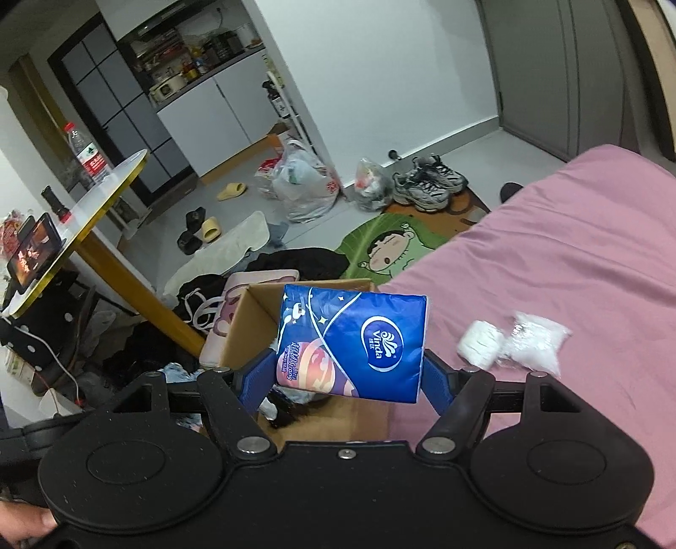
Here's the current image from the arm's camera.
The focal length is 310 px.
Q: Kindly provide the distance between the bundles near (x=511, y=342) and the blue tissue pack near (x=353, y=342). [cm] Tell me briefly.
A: 22.6 centimeters or so.
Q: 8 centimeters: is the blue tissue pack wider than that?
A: no
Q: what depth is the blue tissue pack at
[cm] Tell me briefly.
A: About 12.8 centimeters from the camera.
